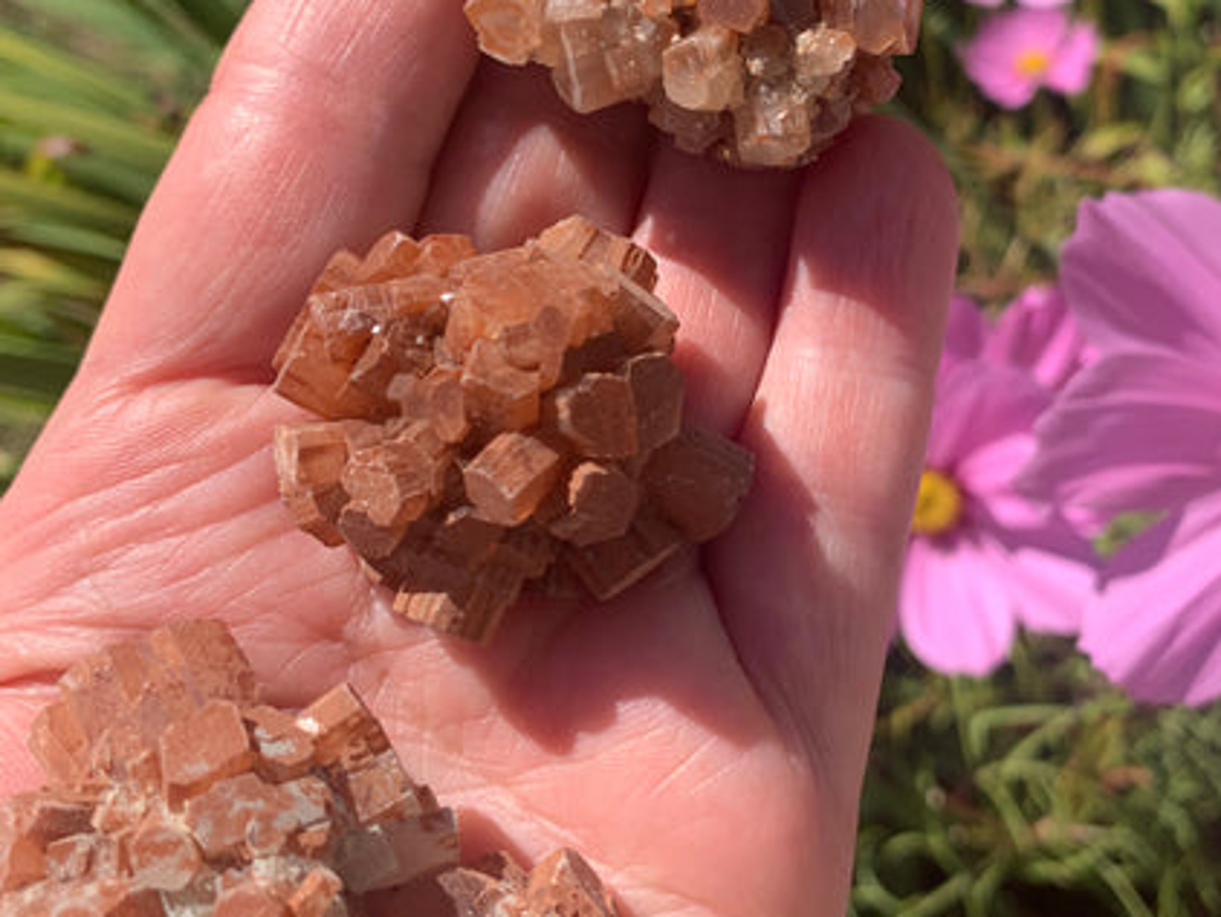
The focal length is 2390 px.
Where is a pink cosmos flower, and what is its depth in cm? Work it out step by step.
Position in the image: (985, 496)
Edges: (973, 672), (1019, 296)
Apparent size = sqrt((1019 - 973)**2 + (672 - 296)**2) = 379 px
Physical size ~ 5.0 cm
Distance from the camera = focal length * physical size / apparent size = 2390 * 5.0 / 379 = 31.5 cm
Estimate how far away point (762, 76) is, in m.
0.28
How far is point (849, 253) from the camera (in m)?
0.29
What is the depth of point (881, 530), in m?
0.29
